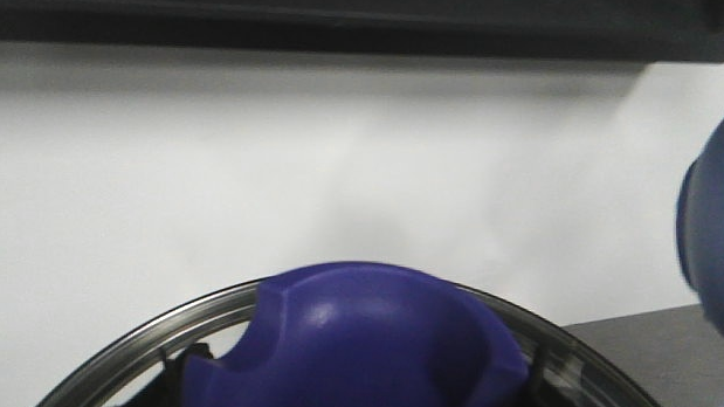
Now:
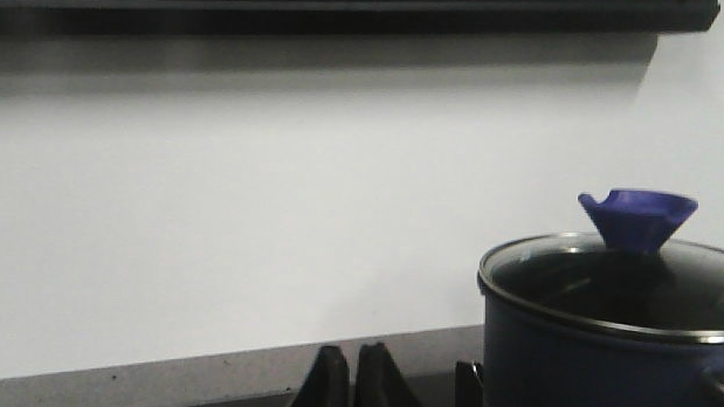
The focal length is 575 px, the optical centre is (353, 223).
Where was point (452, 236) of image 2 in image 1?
hidden
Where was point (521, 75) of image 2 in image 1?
[494, 89]
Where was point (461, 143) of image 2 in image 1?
[411, 166]
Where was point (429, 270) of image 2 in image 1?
hidden
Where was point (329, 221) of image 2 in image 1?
[239, 256]
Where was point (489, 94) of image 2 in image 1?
[453, 110]
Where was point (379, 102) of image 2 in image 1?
[316, 116]
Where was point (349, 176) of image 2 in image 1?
[268, 204]
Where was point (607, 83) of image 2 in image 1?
[586, 102]
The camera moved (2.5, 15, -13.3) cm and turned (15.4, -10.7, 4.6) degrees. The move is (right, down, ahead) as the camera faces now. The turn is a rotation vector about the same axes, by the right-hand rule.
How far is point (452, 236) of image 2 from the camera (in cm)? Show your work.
Same point in image 1: hidden, so can't triangulate
Estimated depth ≈ 60.0 cm
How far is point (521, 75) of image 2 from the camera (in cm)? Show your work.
Same point in image 1: (494, 89)
Lens distortion: small
With the camera's turn undone = (494, 89) rotated by (-15.4, 10.7, -4.6) degrees = (603, 227)
Parallax in y = 227 - 75 = 152 px
Pixels from centre = 227 - 223 = 4 px
Depth = (focal length × move down - pixels from centre × move ahead) / parallax = (575 × 15 - 4 × (-13.3)) / 152 = (8625 - (-53.2)) / 152 = 8678.2 / 152 = 57.1 cm
